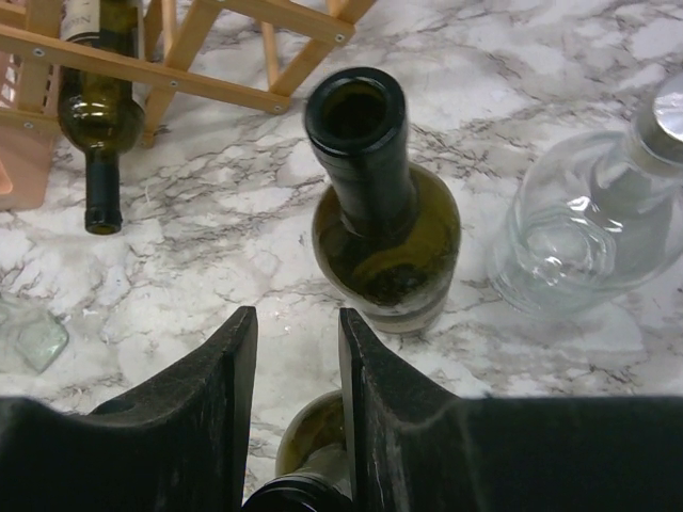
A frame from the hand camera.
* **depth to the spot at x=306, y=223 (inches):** 17.3
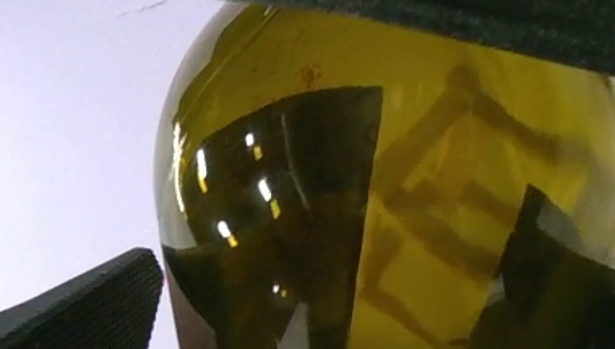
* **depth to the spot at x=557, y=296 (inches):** 3.6
